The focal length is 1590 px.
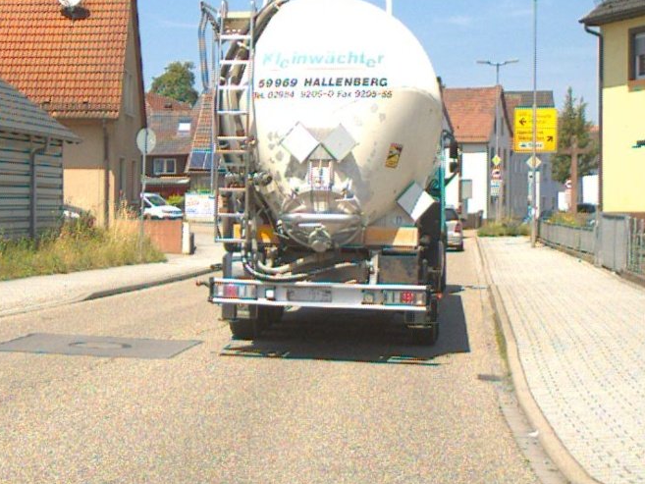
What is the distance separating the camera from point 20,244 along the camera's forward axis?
3312cm

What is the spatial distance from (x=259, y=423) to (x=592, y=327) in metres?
9.20

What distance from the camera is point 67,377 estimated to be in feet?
47.9

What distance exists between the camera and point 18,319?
2139 cm

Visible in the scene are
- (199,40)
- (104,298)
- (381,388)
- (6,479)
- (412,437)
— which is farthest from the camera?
(104,298)

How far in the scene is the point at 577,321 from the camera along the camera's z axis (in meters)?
21.3

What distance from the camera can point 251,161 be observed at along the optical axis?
54.8ft

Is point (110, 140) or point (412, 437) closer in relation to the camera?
point (412, 437)

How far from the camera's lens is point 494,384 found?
1549 cm

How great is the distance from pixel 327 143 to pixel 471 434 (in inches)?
205

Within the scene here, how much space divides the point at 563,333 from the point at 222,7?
5.88 meters

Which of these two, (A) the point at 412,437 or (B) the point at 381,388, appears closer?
(A) the point at 412,437

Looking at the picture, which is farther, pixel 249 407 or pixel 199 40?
pixel 199 40

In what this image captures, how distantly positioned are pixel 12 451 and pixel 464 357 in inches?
336

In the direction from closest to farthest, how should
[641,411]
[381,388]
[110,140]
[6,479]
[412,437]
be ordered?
[6,479] < [412,437] < [641,411] < [381,388] < [110,140]

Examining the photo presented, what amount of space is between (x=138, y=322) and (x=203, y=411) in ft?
30.2

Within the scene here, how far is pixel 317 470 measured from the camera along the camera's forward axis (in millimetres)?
9925

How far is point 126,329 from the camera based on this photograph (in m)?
20.3

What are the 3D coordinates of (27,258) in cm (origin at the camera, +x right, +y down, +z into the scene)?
(-598, 33, 3181)

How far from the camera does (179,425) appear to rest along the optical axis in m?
11.7

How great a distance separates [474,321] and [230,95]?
7.63 meters

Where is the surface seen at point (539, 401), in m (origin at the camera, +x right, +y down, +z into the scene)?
(1.84, 1.30, 13.86)

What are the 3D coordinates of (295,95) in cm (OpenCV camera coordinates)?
(-29, -145, 1649)
